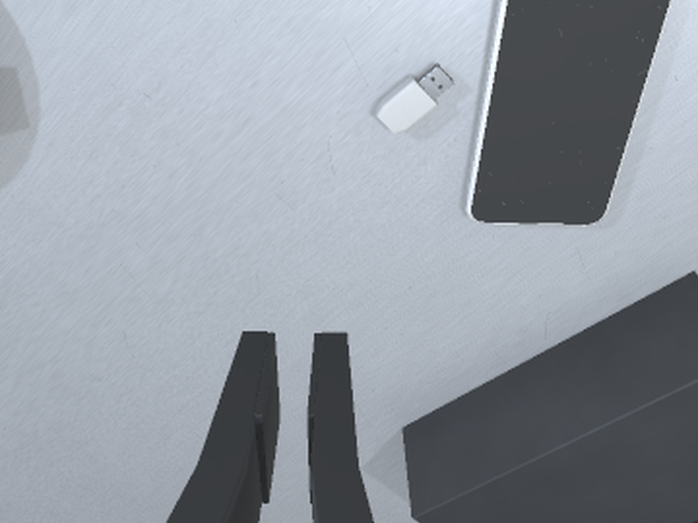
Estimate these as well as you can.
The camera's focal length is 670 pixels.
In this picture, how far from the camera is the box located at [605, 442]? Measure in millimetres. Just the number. 376
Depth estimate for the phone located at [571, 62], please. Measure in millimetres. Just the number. 290
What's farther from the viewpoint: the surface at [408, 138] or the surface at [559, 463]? surface at [559, 463]
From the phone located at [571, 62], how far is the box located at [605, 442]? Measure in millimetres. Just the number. 209
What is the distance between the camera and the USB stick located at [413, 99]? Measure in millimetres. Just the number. 299
